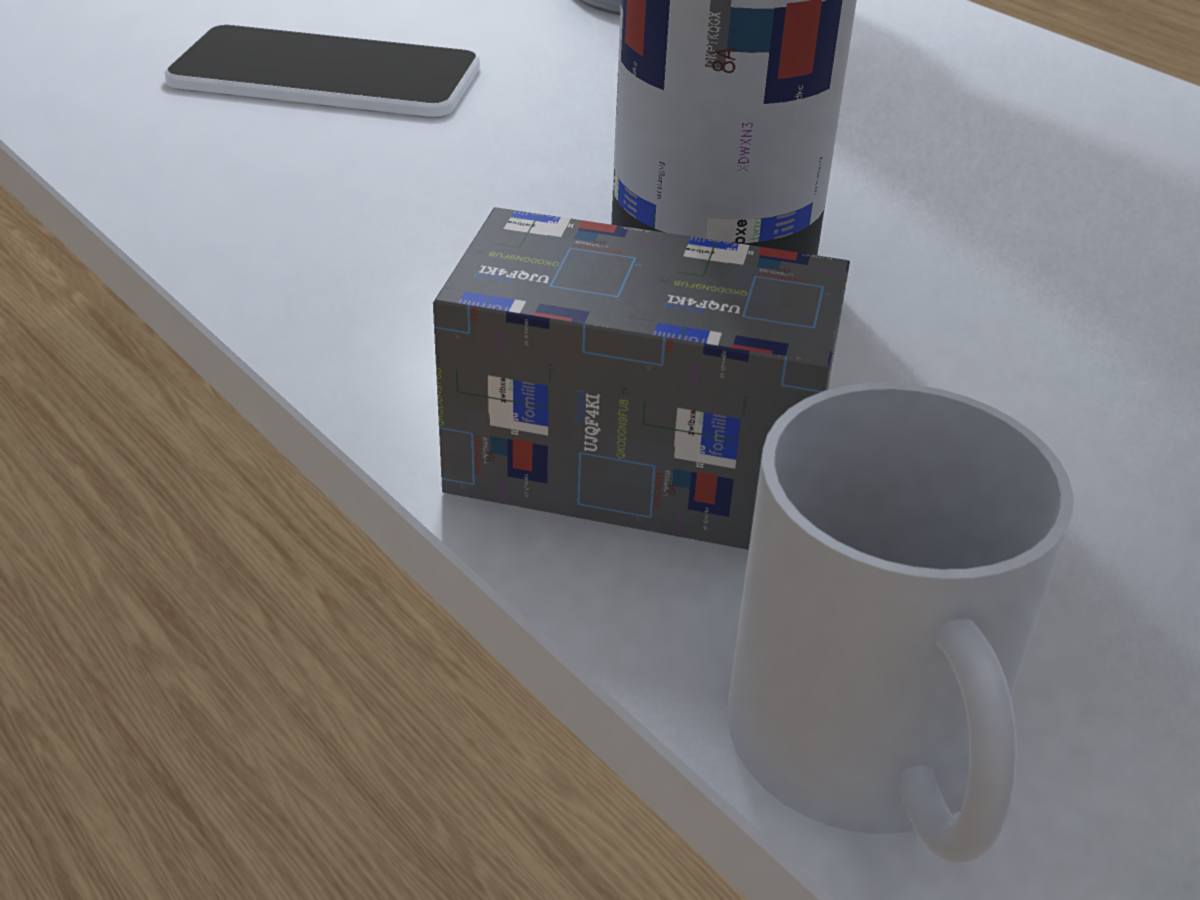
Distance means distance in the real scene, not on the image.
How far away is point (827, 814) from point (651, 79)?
0.275 meters

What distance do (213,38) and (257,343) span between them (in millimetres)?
295

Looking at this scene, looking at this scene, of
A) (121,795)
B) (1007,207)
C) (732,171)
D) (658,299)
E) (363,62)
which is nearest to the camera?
(658,299)

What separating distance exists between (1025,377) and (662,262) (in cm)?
17.7

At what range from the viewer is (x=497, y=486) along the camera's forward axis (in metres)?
0.460

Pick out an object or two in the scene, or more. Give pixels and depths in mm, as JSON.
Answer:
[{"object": "phone", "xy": [325, 71], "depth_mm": 721}]

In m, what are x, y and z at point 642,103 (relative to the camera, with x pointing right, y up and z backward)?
(0.016, 0.130, -0.512)

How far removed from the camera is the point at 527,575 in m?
0.438

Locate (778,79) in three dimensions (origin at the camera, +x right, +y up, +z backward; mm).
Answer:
(64, 133, -490)

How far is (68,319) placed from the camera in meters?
1.787

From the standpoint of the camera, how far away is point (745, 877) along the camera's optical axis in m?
0.375

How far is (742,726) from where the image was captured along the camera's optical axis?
1.234 feet

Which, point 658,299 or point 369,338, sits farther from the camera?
point 369,338

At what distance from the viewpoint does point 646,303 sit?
42.2 centimetres

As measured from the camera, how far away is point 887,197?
64.9 centimetres

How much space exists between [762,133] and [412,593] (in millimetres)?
980

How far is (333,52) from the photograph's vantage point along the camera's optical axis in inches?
29.19

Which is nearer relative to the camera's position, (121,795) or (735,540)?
(735,540)
